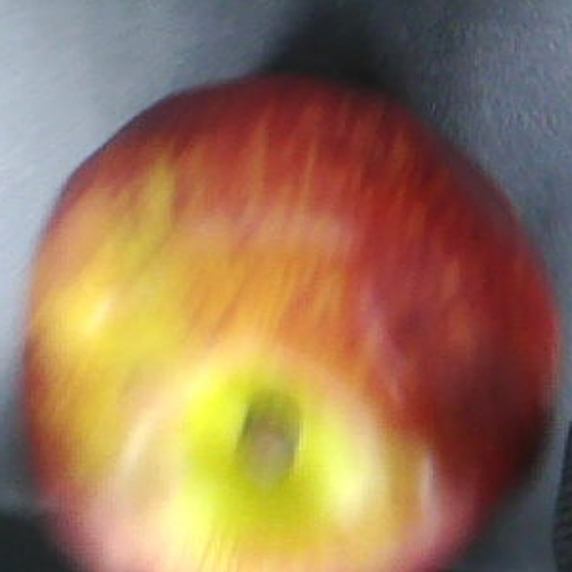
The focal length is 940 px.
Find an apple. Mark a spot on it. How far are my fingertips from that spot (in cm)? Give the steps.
Where the fingertips would meet: pixel (261, 491), depth ≈ 12.0 cm
Apple: pixel (292, 353), depth ≈ 9.7 cm
Forward = object depth - fingertip depth = 9.7 - 12.0 = -2.3 cm
Right of the fingertips ≈ 0.3 cm
Down from the fingertips ≈ -2.0 cm
Distance = √(forward² + right² + down²) = √((-2.3)² + 0.3² + (-2.0)²) = 3.1 cm
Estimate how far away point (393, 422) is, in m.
0.099
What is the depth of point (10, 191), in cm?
18.0
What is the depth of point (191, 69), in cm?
16.2
